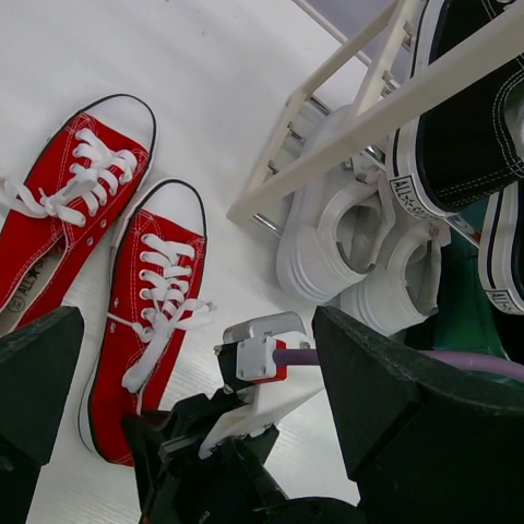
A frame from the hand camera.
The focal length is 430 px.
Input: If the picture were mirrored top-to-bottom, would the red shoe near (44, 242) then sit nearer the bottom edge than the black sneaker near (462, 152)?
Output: no
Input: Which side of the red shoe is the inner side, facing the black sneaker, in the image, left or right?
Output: right
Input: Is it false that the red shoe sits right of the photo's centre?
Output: yes
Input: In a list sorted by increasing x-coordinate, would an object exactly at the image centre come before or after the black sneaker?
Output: before
